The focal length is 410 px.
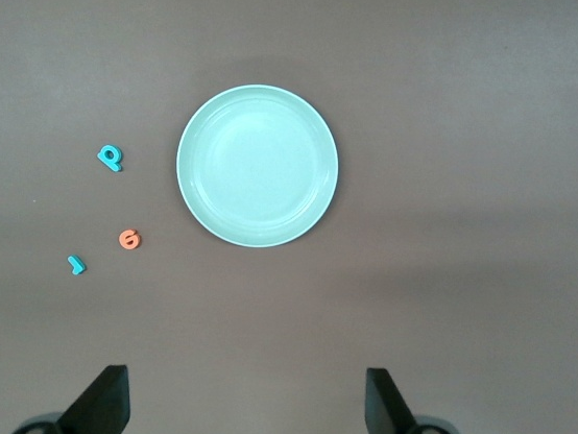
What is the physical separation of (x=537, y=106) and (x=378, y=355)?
0.387 meters

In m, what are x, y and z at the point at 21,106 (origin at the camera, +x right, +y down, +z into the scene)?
(-0.338, -0.139, 0.501)

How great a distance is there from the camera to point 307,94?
50.4 cm

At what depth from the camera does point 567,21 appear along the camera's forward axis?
49.1cm

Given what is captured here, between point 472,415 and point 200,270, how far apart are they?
45.7cm

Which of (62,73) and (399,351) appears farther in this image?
(399,351)

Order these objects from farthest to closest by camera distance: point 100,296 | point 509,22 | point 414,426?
point 100,296, point 509,22, point 414,426

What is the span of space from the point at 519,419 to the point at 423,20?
580 millimetres

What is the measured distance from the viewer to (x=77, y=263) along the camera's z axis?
1.758 feet

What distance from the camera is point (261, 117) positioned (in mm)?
504

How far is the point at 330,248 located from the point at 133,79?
1.082ft

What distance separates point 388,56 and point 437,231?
23.1 centimetres

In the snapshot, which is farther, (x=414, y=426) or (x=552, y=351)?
(x=552, y=351)

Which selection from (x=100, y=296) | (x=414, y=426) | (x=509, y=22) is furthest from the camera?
(x=100, y=296)

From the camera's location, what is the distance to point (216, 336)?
0.568 m

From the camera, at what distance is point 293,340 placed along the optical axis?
571 millimetres

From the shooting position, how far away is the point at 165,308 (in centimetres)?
55.9

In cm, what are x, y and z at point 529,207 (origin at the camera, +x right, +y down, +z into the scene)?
(31.6, -1.3, 53.6)

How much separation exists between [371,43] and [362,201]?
0.193m

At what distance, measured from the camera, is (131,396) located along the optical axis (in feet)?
1.925

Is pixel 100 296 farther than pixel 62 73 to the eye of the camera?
Yes

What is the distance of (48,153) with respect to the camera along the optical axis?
0.513 m

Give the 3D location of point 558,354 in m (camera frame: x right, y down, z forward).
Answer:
(0.387, 0.197, 0.578)
